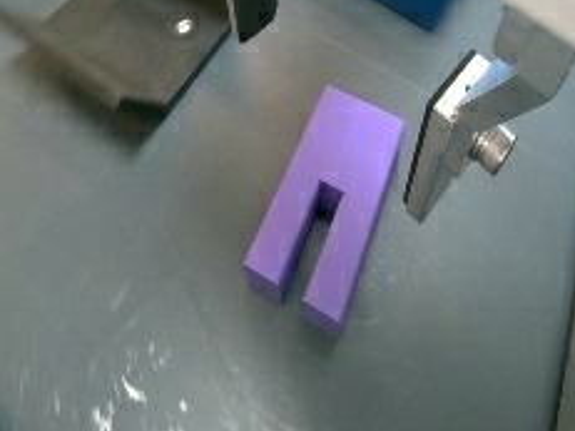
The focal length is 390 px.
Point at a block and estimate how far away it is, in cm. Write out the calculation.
Pixel: (342, 165)
Endpoints: (278, 186), (371, 229)
Span in the image = √((371 − 278)² + (229 − 186)²) = 102 px
True span ≈ 5.2 cm
Depth = focal length × true span ÷ span in the image = 390 × 5.2 ÷ 102 = 19.9 cm
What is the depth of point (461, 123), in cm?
10.7
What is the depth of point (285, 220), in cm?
20.0
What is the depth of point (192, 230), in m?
0.220
